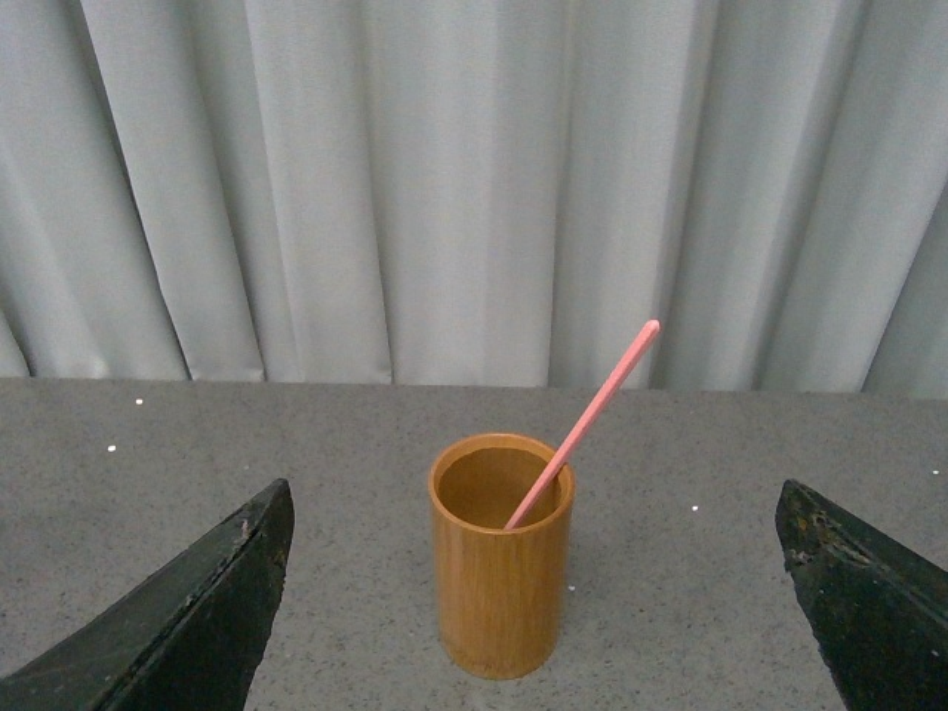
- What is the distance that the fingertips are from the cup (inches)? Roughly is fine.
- 9 inches.
